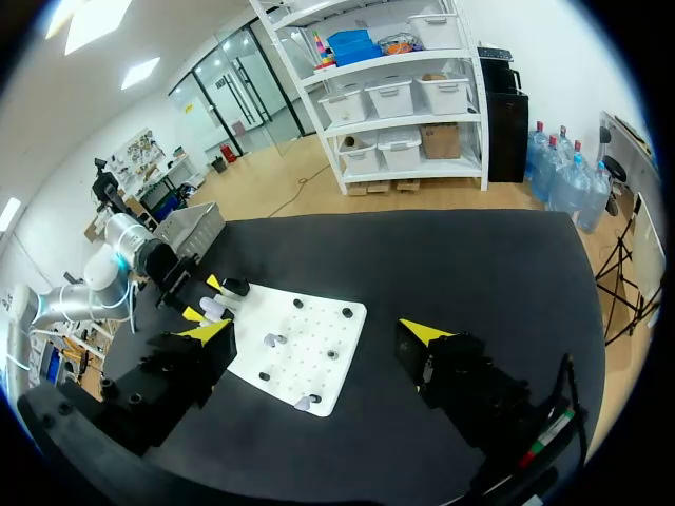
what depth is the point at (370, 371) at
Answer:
9.0 inches
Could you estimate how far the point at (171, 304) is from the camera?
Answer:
13.0 inches
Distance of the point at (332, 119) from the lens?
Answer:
54.2 inches
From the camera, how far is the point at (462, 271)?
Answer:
10.5 inches
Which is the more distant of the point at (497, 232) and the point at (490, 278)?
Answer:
the point at (497, 232)
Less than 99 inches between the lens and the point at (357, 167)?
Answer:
yes
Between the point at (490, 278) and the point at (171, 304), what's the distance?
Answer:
20.4 inches
